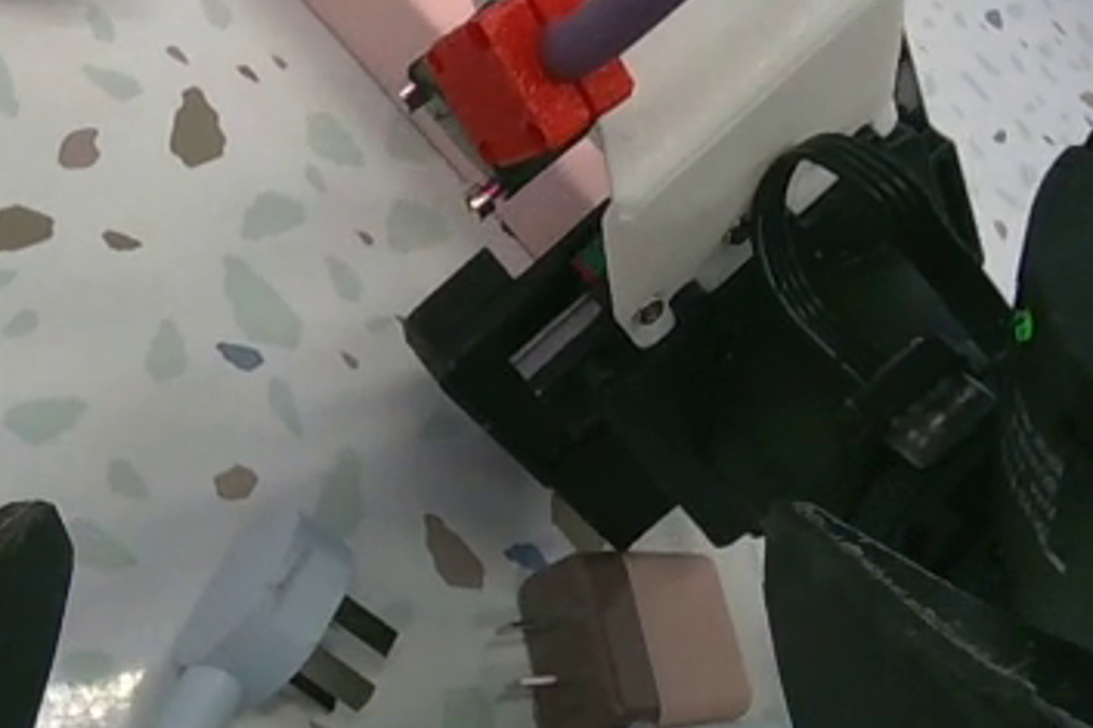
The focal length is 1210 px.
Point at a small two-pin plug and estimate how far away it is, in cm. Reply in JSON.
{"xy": [267, 611], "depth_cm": 22.8}
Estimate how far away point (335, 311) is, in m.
0.301
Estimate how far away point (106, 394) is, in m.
0.257
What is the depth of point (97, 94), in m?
0.293
